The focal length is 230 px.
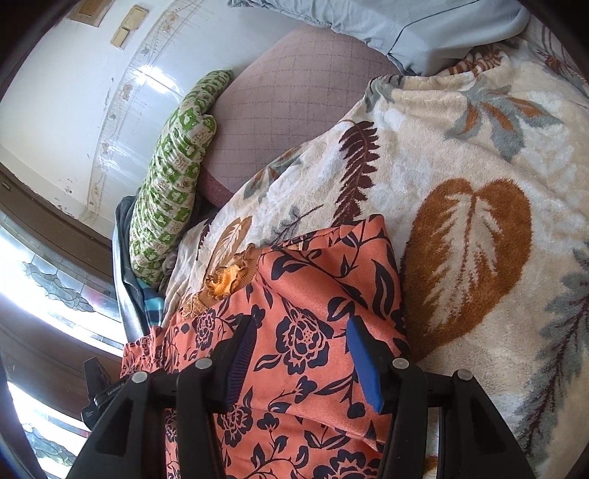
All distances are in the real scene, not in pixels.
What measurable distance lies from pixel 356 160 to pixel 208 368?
270 mm

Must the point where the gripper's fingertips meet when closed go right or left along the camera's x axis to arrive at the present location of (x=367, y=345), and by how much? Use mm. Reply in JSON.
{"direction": "right", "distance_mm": 29}

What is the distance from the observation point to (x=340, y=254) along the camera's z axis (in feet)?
0.618

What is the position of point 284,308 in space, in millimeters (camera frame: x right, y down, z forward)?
(-14, 48, 215)

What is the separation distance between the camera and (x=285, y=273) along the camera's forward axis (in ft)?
0.563

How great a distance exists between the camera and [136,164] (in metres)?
0.722

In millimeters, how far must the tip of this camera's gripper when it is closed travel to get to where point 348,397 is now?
60

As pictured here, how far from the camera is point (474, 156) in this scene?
0.142m

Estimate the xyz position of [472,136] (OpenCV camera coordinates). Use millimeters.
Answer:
(171, -122, 148)

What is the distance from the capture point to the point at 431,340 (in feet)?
0.416

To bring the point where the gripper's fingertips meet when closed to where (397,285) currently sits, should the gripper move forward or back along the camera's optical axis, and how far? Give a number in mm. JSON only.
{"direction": "forward", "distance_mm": 22}

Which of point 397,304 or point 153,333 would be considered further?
point 153,333

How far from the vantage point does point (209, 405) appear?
0.206 feet

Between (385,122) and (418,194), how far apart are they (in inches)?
5.32

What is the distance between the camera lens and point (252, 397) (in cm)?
18.8

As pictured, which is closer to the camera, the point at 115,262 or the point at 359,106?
the point at 359,106

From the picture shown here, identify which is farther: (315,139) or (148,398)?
(315,139)

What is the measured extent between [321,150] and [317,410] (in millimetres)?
316

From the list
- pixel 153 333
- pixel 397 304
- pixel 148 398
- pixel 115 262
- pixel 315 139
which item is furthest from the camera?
pixel 115 262

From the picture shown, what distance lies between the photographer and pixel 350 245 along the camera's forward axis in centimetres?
18.3

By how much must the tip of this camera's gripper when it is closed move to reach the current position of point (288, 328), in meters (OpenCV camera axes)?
(-0.011, 0.027, 0.073)

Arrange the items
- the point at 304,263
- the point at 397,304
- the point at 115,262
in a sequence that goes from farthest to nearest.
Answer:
1. the point at 115,262
2. the point at 304,263
3. the point at 397,304

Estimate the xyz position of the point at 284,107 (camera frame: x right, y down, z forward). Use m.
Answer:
(-0.028, -0.284, 0.351)

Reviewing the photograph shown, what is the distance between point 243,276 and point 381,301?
19.9 cm

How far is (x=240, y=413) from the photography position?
20.0 cm

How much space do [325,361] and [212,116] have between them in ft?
1.666

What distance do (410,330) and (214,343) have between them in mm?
241
